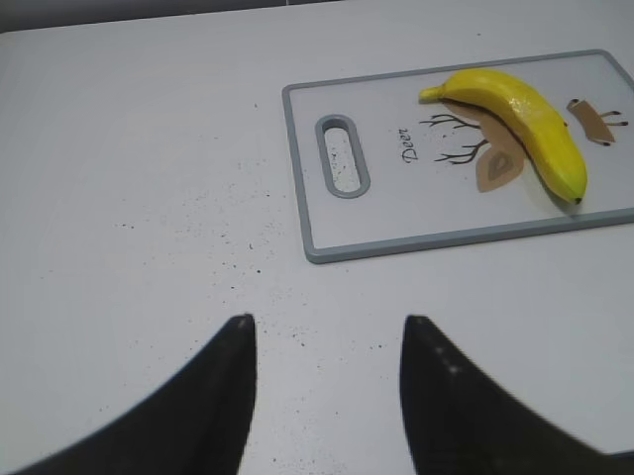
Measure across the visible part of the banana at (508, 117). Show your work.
True span ≈ 15.1 cm
Edge pixels: (450, 77), (585, 169)
Span in pixels = √((585 - 450)² + (169 - 77)²) = 163 px
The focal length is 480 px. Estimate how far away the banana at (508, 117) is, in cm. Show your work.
Depth = focal length × true span / span in pixels = 480 × 15.1 / 163 = 44.5 cm
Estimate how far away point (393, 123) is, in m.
0.469
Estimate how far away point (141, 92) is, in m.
0.521
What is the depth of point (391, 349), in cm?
34.1
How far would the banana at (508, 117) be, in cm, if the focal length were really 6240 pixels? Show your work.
Depth = focal length × true span / span in pixels = 6240 × 15.1 / 163 = 578.1 cm
